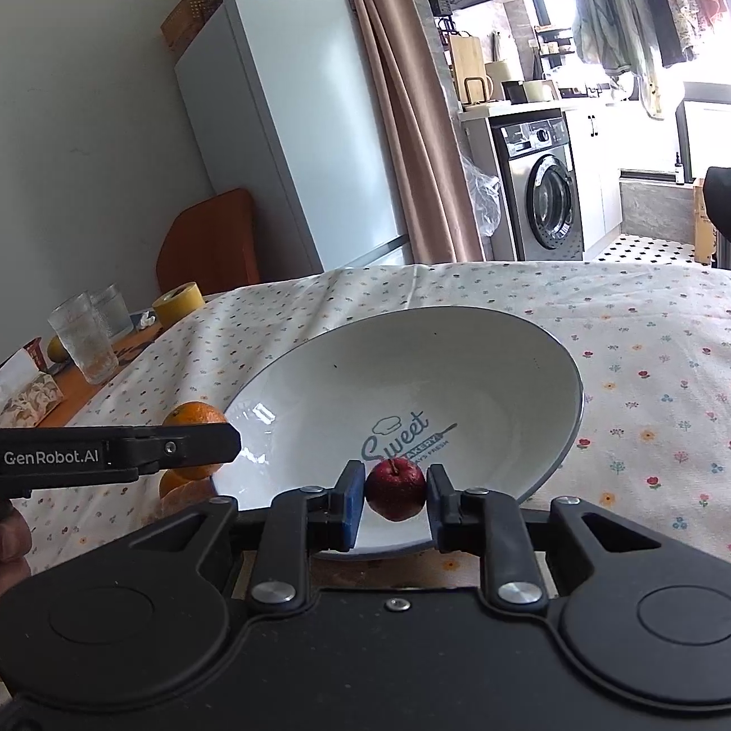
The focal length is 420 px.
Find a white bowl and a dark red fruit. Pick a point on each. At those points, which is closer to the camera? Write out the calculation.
White bowl: at (497, 360), depth ≈ 25.7 cm
Dark red fruit: at (395, 488), depth ≈ 12.2 cm
Compare the depths: 12.2 < 25.7
Closer: dark red fruit
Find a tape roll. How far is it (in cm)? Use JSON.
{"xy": [176, 300], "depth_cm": 55.3}
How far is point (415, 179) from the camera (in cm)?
115.3
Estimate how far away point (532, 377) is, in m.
0.229
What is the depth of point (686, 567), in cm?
5.3
